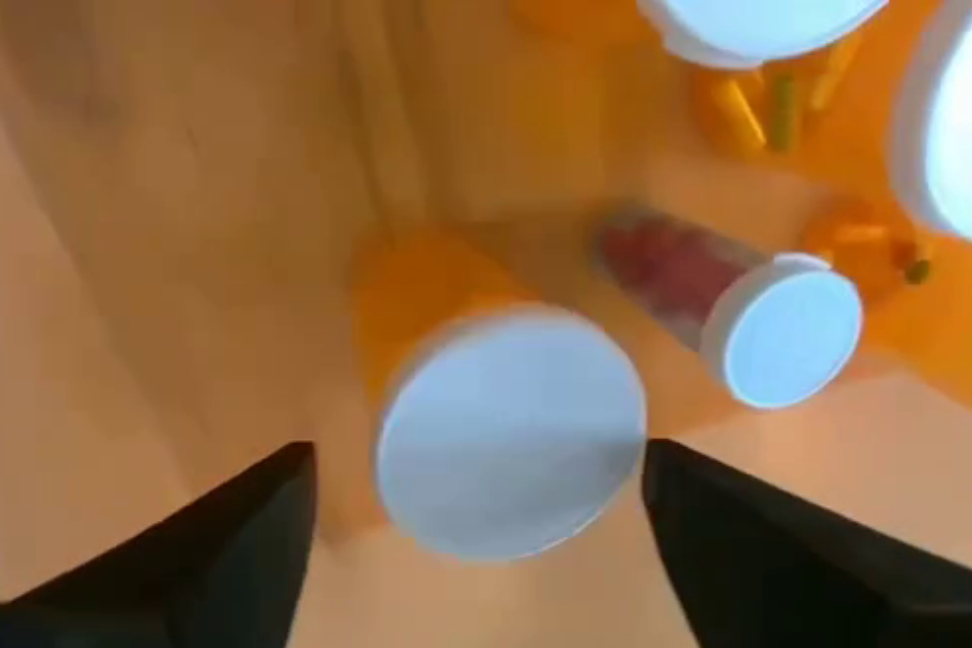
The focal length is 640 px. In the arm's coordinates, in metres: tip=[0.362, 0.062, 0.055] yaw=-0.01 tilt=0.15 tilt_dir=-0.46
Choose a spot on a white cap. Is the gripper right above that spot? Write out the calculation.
White cap: at (510, 425)
Where the gripper would land: (491, 462)
Error right in the image: about 0.000 m
Error up in the image: about 0.014 m
Image right, in the arm's axes = (cos(yaw), sin(yaw)) = (cos(-0.01), sin(-0.01)) = (1.000, -0.010)
Image up, in the arm's axes = (-sin(yaw), cos(yaw)) = (0.010, 1.000)
Move = error right * image right + error up * image up = 0.000 * (1.000, -0.010) + 0.014 * (0.010, 1.000) = (0.000, 0.014) m
New position = tip + move = (0.362, 0.062) + (0.000, 0.014) = (0.362, 0.076) m
Length of the move = sqrt(0.000^2 + 0.014^2) = 0.014 m
Lined up (within 0.02 m)? 0.014 < 0.02, so yes
